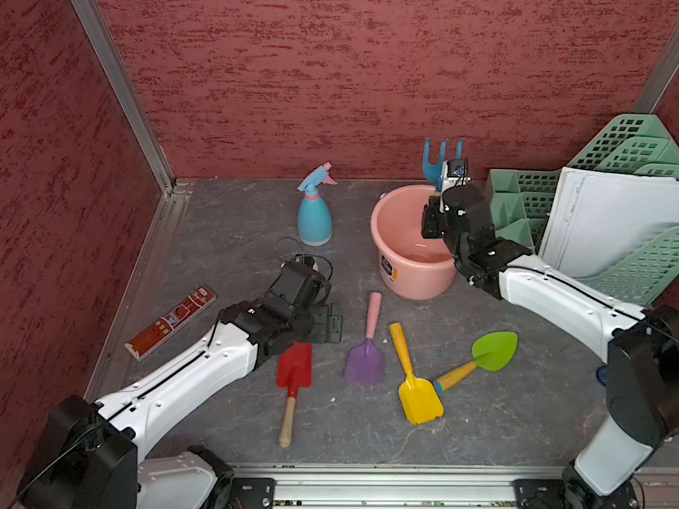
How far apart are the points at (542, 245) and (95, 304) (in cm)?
94.9
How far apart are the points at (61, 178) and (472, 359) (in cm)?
86.2
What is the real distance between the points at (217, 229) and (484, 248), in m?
0.702
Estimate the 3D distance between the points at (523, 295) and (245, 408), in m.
0.565
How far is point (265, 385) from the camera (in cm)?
88.5
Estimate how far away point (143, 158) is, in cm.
116.1
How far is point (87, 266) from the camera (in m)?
0.924
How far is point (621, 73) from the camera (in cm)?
101.7
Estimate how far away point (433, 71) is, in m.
1.008
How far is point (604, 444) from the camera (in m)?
0.586
